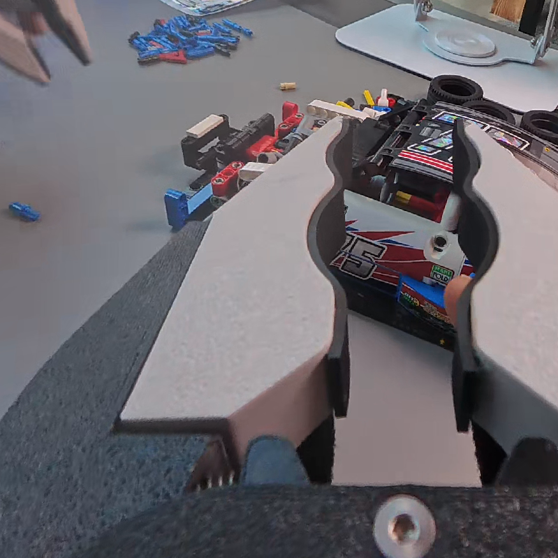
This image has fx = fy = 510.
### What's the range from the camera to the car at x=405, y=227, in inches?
8.9in

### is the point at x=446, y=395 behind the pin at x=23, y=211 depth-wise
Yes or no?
no

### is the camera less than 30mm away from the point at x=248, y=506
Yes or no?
no

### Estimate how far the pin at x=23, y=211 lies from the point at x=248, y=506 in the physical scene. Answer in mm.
275mm

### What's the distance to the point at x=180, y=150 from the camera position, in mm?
342mm

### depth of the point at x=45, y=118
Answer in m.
0.365m

